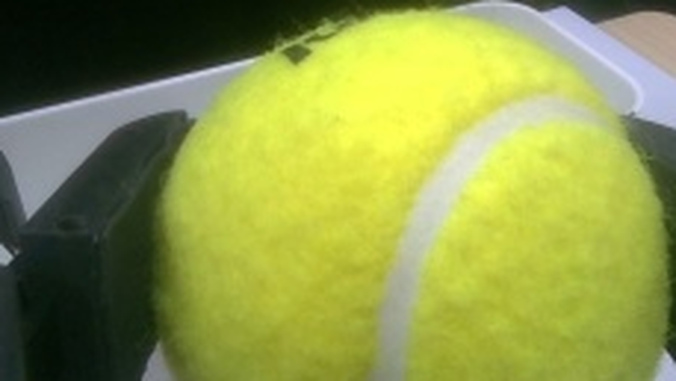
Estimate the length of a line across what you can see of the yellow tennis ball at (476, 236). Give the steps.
Physical size ≈ 5.9 cm
Endpoints: (160, 236), (662, 236)
Apparent size = 662 − 160 = 502 px
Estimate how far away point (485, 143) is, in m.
0.064
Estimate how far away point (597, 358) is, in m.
0.068
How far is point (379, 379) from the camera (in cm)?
6.4
